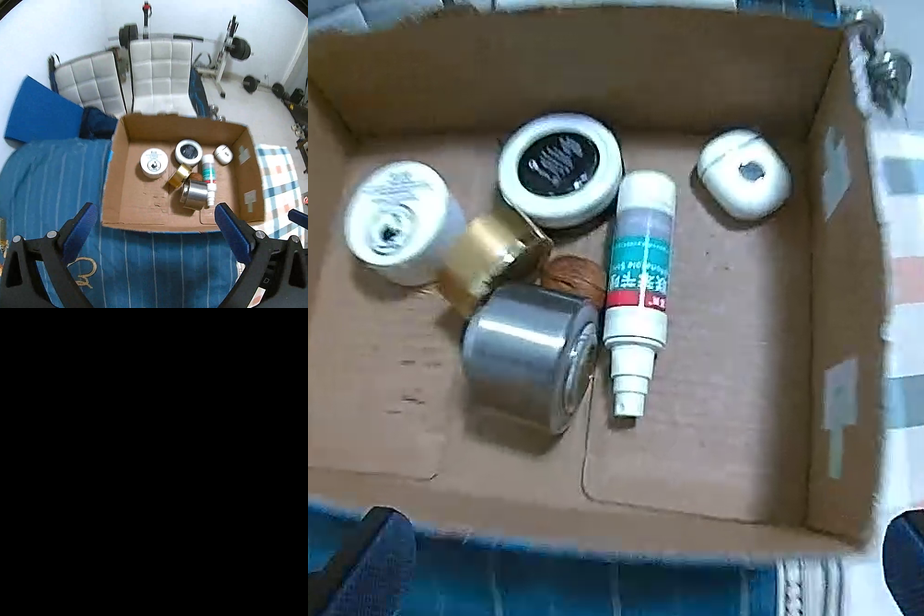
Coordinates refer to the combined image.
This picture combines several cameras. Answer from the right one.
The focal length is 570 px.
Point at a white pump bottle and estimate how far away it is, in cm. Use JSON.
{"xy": [639, 286], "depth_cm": 29.4}
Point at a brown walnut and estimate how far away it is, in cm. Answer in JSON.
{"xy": [575, 276], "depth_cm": 30.9}
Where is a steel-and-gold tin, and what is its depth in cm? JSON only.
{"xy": [521, 341], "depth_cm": 25.8}
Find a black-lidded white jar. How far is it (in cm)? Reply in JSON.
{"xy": [560, 168], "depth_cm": 32.0}
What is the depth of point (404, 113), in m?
0.329
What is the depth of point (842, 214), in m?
0.262
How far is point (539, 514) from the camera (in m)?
0.267
